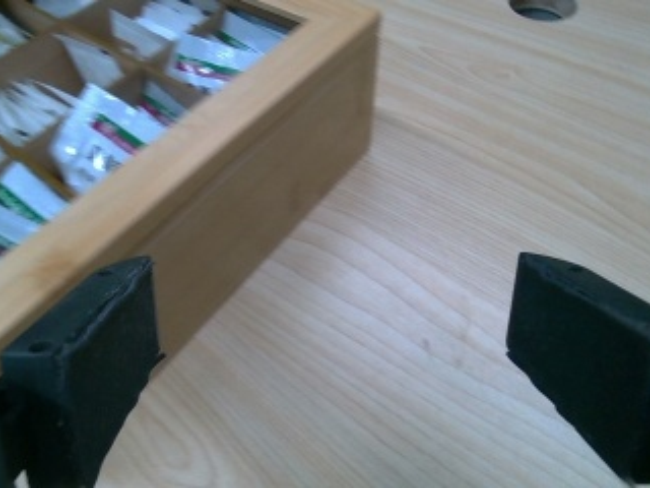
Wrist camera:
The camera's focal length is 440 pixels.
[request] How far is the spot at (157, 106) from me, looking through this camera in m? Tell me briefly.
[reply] 0.205m or so.
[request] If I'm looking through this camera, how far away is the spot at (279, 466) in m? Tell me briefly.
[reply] Roughly 0.179m.
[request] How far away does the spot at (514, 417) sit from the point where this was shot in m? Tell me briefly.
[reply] 0.188m, roughly.
